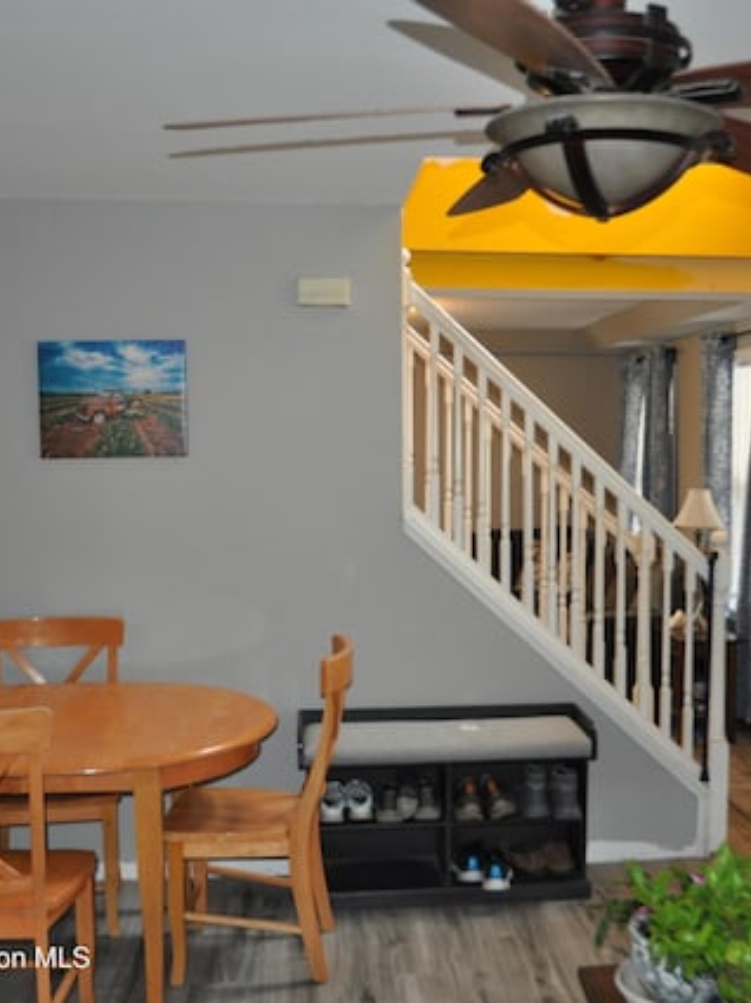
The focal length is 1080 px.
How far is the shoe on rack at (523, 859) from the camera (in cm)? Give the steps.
Opposite edges: (499, 856), (553, 849)
Actual size ~ 19.7 cm
Size in pixels = sqrt((553 - 499)**2 + (856 - 849)**2) = 54 px
Distance = focal length * actual size / size in pixels = 1080 * 19.7 / 54 = 394.0 cm
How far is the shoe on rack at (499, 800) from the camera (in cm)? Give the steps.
Opposite edges: (490, 774), (495, 820)
Actual size ~ 16.4 cm
Size in pixels = sqrt((495 - 490)**2 + (820 - 774)**2) = 46 px
Distance = focal length * actual size / size in pixels = 1080 * 16.4 / 46 = 385.0 cm
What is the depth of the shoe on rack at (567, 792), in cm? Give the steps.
Opposite edges: (563, 764), (568, 820)
Actual size ~ 19.9 cm
Size in pixels = sqrt((568 - 563)**2 + (820 - 764)**2) = 56 px
Distance = focal length * actual size / size in pixels = 1080 * 19.9 / 56 = 383.8 cm
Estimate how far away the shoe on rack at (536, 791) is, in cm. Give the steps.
Opposite edges: (534, 764), (534, 819)
Actual size ~ 19.3 cm
Size in pixels = 819 - 764 = 55 px
Distance = focal length * actual size / size in pixels = 1080 * 19.3 / 55 = 379.0 cm
